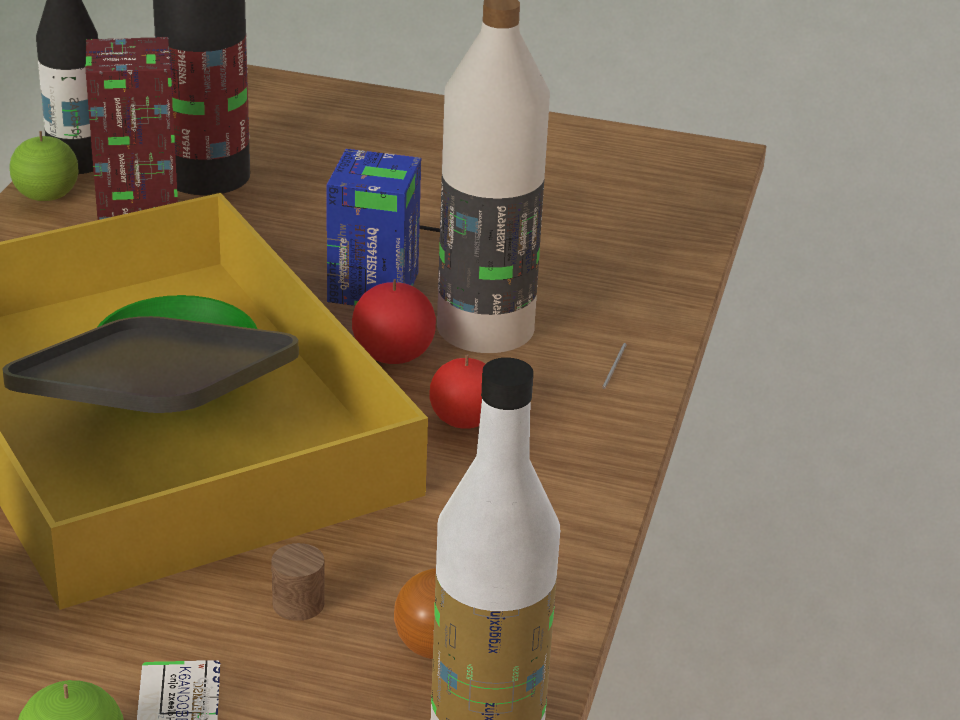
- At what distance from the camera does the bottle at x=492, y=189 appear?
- 5.2 ft
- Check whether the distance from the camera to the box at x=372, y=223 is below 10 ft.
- yes
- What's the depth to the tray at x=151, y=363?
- 5.0 ft
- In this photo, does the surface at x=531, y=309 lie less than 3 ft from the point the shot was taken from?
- no
